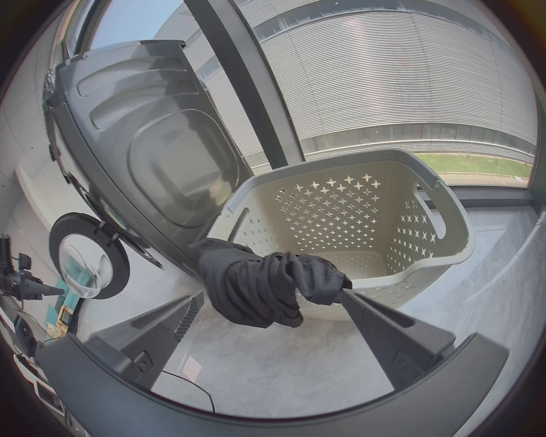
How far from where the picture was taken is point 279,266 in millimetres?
172

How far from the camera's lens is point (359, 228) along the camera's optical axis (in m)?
0.383

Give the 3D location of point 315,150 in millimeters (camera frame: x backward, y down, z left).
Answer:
(-539, -265, -166)

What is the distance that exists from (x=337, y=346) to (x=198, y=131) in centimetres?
69.0

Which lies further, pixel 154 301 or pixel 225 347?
pixel 154 301

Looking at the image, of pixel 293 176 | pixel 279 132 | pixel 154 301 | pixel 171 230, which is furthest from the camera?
pixel 154 301

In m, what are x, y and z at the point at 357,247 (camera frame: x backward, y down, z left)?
(-0.434, 0.096, -0.273)

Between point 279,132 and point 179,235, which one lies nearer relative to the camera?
point 179,235

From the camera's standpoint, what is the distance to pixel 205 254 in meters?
0.216

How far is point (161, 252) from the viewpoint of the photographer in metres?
0.245

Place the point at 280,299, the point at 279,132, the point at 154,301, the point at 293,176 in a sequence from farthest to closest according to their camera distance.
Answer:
the point at 154,301, the point at 279,132, the point at 293,176, the point at 280,299

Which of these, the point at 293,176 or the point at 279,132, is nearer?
the point at 293,176

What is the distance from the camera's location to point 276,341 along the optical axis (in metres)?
0.374

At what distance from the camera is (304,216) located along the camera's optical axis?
1.367 ft

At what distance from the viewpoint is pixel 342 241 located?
0.435 metres

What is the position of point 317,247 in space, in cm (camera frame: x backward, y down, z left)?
(-48.9, 9.9, -15.4)

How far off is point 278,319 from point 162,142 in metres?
0.405

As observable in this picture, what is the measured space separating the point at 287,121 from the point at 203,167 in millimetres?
329

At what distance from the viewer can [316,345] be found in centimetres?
32.6

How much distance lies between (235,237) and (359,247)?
1.237ft

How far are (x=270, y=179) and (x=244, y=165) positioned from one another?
0.666ft

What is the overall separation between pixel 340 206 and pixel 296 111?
14.04 inches

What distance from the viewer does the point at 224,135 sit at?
0.416 m
